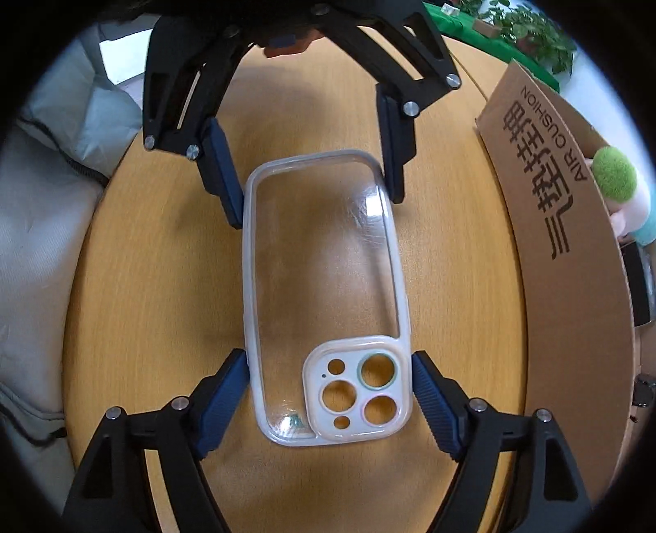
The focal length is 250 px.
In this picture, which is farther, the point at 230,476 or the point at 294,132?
the point at 294,132

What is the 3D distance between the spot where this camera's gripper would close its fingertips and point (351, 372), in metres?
0.02

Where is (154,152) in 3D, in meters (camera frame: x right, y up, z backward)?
(-0.157, 0.119, -0.165)

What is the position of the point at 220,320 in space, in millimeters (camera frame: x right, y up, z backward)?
(-58, -20, -127)

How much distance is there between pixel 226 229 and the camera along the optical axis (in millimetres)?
142

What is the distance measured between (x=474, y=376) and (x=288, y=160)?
166mm

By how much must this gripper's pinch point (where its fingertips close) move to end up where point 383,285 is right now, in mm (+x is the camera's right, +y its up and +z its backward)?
(29, 36, -6)

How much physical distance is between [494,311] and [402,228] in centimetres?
8.0

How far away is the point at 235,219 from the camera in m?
0.12

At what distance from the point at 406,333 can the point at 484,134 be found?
0.655 ft

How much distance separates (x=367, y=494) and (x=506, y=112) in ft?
0.91

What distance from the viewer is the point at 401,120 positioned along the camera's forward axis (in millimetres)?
87

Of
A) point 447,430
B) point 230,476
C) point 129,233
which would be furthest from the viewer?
point 129,233

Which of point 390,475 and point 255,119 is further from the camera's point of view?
point 255,119

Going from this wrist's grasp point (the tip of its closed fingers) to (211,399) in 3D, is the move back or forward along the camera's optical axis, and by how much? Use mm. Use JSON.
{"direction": "back", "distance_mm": 52}

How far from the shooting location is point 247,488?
3.96 inches

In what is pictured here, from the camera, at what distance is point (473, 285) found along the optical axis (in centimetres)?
13.8

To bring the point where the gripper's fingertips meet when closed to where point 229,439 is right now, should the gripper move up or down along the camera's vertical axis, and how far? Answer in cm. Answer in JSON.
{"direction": "down", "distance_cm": 4.7}

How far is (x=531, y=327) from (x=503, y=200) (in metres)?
0.10

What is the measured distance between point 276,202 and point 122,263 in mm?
120

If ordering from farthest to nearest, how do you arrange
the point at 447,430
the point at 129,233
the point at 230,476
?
the point at 129,233 → the point at 230,476 → the point at 447,430

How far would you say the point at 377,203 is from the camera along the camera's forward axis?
148mm

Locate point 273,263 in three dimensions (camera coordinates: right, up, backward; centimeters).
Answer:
(-3.0, 1.1, -13.7)

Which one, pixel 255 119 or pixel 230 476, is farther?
pixel 255 119

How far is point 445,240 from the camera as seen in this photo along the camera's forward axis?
145 mm

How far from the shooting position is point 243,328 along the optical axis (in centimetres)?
12.7

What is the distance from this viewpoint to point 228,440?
10.9 centimetres
